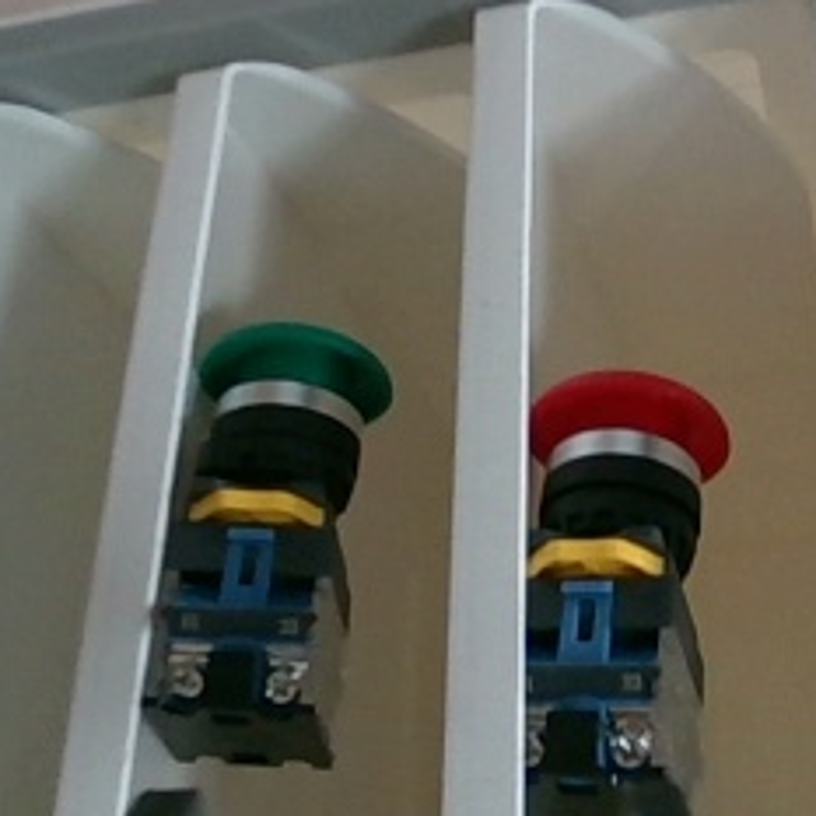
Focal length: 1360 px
**How long is the green-capped button @ <285, 537> physically?
[1] 40 millimeters
[2] 80 millimeters
[3] 162 millimeters**
[2]

**How wide does the hand have to open to take the green-capped button @ <285, 537>?
[1] 64 millimeters
[2] 30 millimeters**
[2]

**Estimate the real-world distance between the red-capped button @ <625, 572> and the green-capped button @ <285, 537>.
[1] 191 millimeters
[2] 60 millimeters
[3] 339 millimeters
[4] 107 millimeters**
[2]

